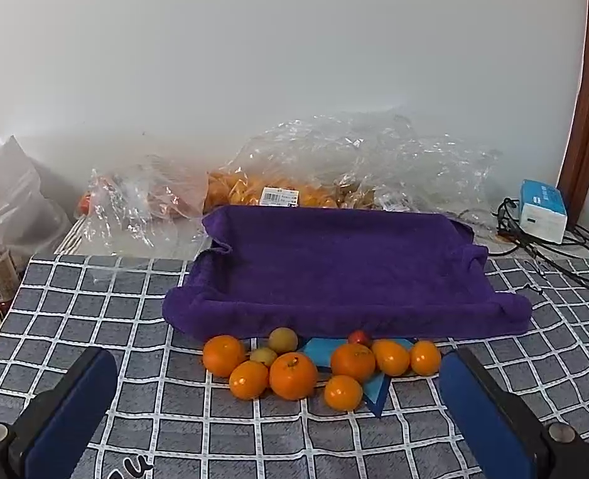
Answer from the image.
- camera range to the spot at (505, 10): 0.535m.
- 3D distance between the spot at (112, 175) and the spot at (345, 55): 0.413m.
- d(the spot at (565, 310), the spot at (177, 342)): 0.482m.
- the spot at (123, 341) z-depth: 0.354m.
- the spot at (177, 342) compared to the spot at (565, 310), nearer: The spot at (177, 342).
